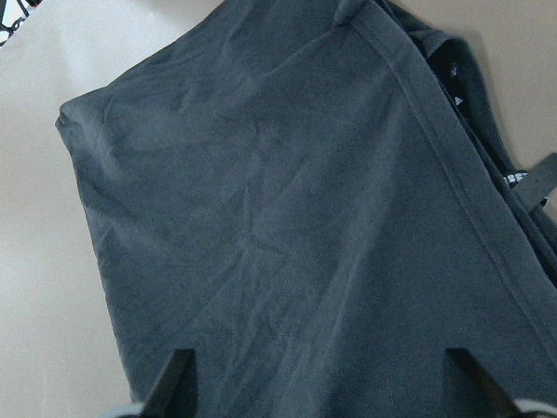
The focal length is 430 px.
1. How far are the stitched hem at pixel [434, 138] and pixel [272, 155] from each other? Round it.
Approx. 12 cm
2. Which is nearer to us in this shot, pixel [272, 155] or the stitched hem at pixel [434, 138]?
The stitched hem at pixel [434, 138]
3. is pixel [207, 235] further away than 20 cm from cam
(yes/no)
Yes
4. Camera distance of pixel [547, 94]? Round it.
Approx. 26 cm
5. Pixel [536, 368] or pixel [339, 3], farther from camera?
Pixel [339, 3]
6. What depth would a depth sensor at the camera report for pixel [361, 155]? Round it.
Approx. 30 cm
